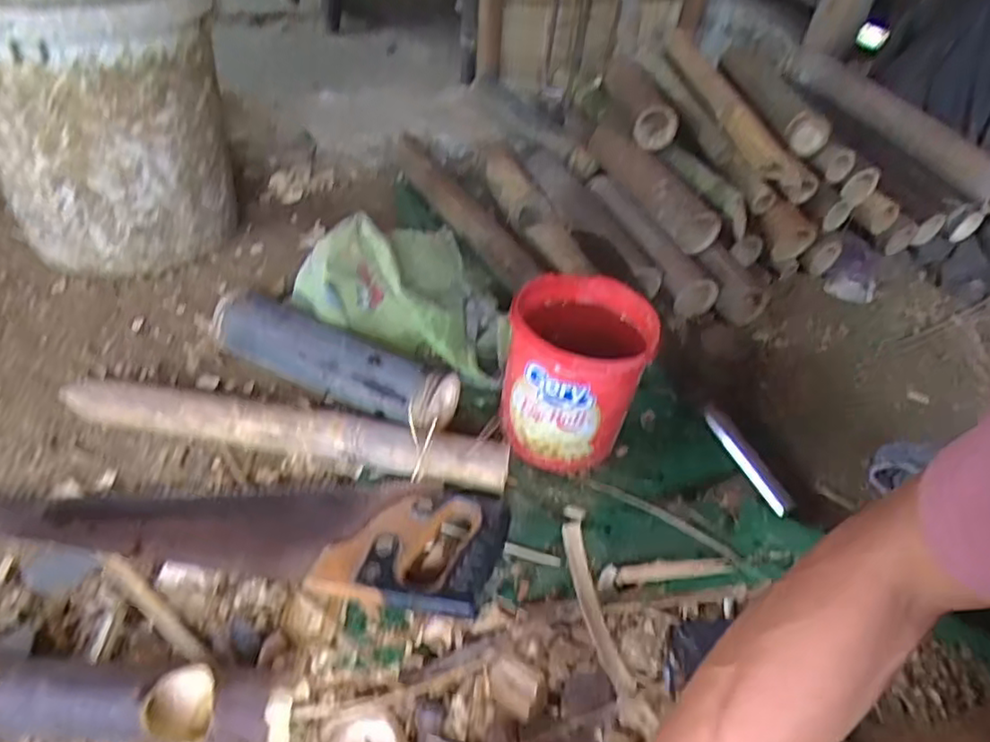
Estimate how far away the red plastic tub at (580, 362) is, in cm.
69.6
